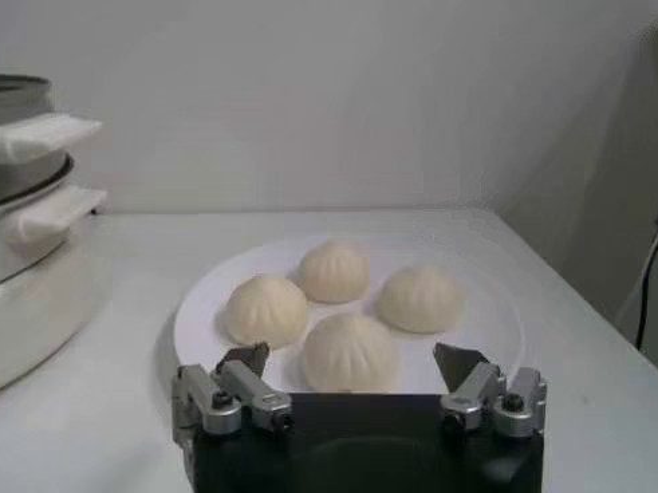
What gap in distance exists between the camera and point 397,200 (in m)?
0.72

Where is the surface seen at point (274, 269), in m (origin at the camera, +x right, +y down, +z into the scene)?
(-0.062, 0.026, 0.494)

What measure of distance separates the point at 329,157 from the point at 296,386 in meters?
0.42

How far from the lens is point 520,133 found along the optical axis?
2.273 feet

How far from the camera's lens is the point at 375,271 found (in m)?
0.52

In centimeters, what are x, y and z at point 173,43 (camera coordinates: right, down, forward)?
(-21.1, -27.5, 59.5)

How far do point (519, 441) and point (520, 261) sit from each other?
0.47 meters

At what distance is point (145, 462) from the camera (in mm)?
295

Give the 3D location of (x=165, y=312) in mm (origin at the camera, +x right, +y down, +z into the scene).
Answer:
(-167, 68, 449)

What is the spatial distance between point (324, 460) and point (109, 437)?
251 mm

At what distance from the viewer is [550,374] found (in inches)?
14.95

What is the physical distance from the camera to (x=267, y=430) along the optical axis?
0.14m

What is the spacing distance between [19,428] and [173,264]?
0.25 m

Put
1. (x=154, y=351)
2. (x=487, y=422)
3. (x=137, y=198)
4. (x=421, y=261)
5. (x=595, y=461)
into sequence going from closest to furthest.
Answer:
(x=487, y=422)
(x=595, y=461)
(x=154, y=351)
(x=421, y=261)
(x=137, y=198)

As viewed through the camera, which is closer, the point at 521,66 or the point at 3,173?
the point at 3,173

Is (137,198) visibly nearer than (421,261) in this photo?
No

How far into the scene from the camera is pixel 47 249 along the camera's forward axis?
358 mm

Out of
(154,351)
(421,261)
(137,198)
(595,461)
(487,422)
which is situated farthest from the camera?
(137,198)

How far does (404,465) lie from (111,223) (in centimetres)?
63.4

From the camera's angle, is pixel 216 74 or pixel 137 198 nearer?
pixel 216 74

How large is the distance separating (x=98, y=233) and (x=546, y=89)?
695mm

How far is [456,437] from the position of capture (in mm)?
144

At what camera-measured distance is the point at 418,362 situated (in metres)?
0.38
